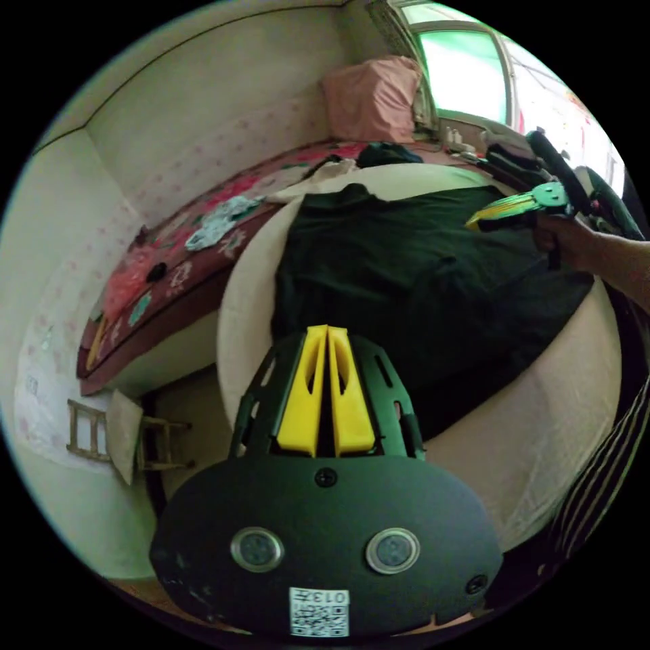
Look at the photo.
1. Checking: how far is pixel (457, 368) from my camera right now, in cm? Number only.
18
2. Checking: how far is pixel (247, 238) from my camera right now, in cm? Number only.
56
3. Checking: how far is pixel (365, 189) from my camera right now, in cm? Number only.
43
4. Checking: how far is pixel (220, 431) from my camera right now, in cm? Number only.
95
5. Checking: how far is pixel (275, 260) from my camera right now, in cm? Number only.
37
6. Checking: how far is pixel (195, 405) from my camera right now, in cm? Number only.
106
7. How far does the camera sit from pixel (376, 286), in cm? Number only.
27
